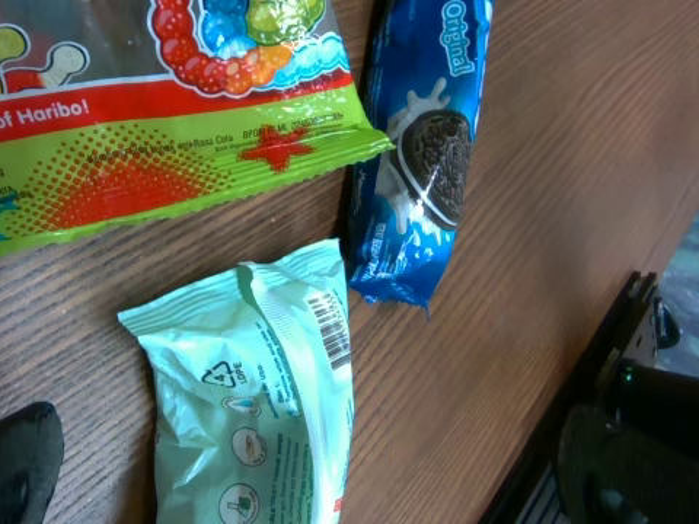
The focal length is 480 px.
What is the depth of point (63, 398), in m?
0.139
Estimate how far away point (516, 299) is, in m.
0.316
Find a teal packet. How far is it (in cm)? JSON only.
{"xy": [242, 336], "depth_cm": 12.9}
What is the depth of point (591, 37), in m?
0.360
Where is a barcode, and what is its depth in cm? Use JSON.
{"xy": [324, 304], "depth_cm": 15.7}
